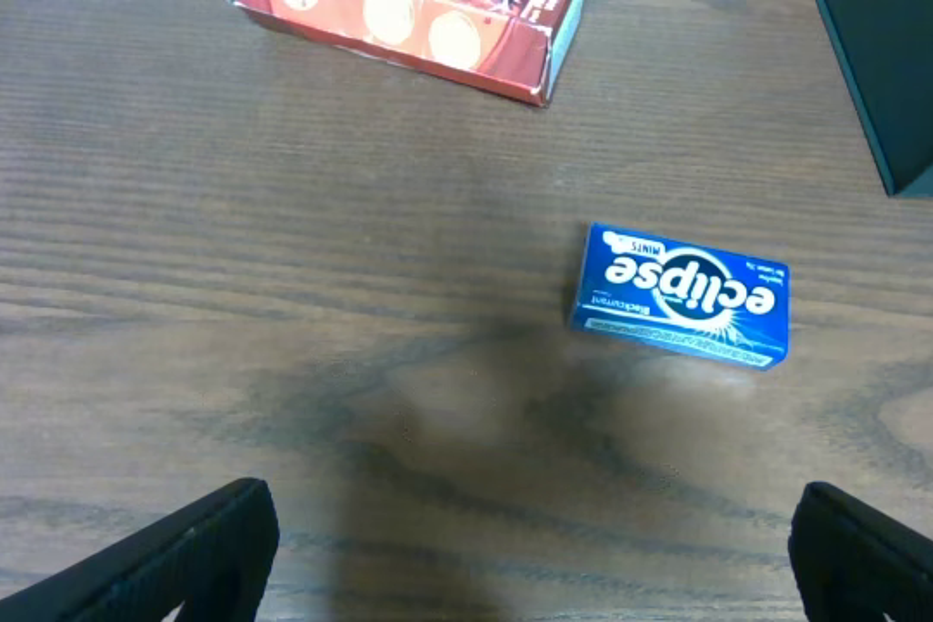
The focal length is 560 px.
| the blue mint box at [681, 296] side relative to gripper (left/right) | right |
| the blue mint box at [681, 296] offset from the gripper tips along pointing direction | 11.0 centimeters |
